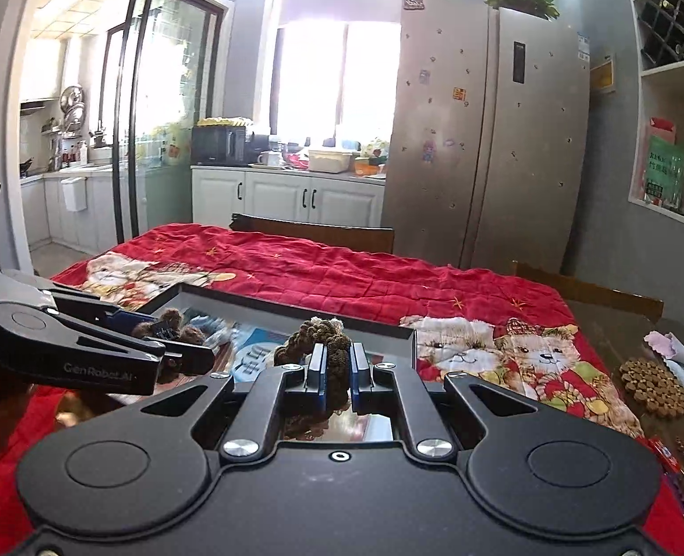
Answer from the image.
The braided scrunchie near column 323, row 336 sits 13 cm from the camera.
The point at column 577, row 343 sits 40 cm from the camera.
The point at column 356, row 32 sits 185 cm from the camera.
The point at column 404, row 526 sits 4 cm from the camera.
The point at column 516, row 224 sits 132 cm from the camera.
